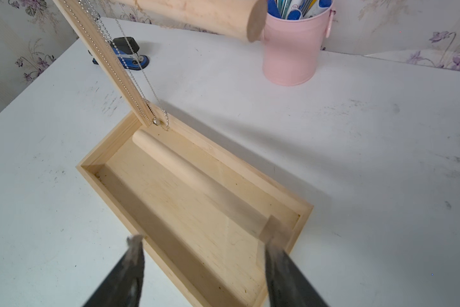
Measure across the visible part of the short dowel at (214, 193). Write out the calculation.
Physical span ≈ 12.9 cm
Edge pixels: (134, 133), (263, 229)
Span in pixels = √((263 − 134)² + (229 − 133)²) = 161 px
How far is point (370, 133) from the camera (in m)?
0.30
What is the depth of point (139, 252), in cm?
8.6
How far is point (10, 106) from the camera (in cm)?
51.7
